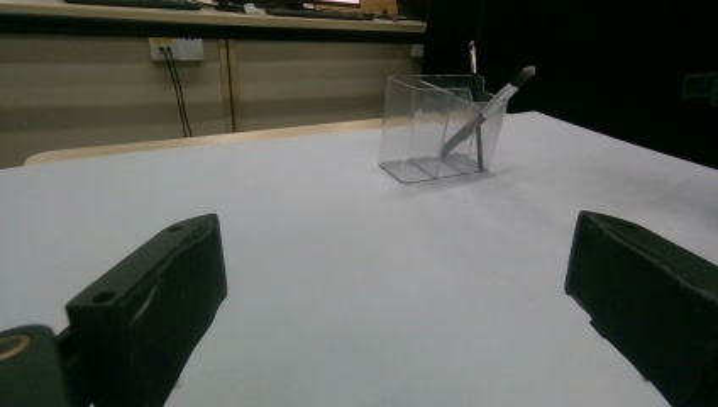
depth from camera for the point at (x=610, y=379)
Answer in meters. About 0.202 meters
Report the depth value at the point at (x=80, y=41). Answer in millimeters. About 1145 millimeters
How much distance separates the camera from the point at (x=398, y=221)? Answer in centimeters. About 32.7 centimeters
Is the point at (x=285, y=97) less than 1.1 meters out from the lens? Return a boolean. False
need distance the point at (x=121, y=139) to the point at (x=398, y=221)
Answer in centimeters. About 137.8 centimeters
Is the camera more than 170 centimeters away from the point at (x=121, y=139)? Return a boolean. False
